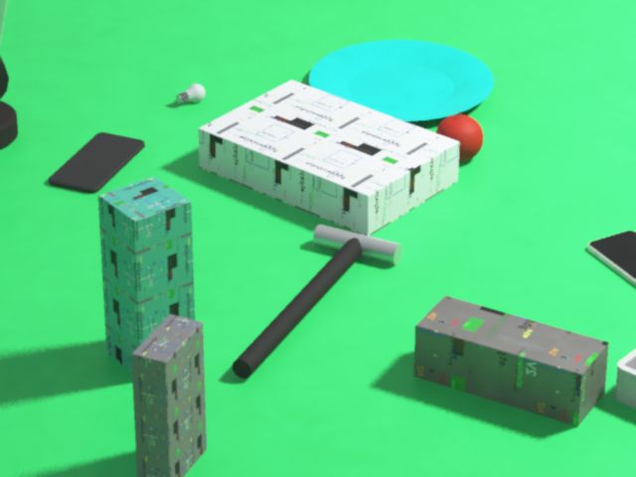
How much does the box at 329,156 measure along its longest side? about 0.3 m
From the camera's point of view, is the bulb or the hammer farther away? the bulb
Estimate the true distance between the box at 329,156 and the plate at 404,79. about 0.4 m
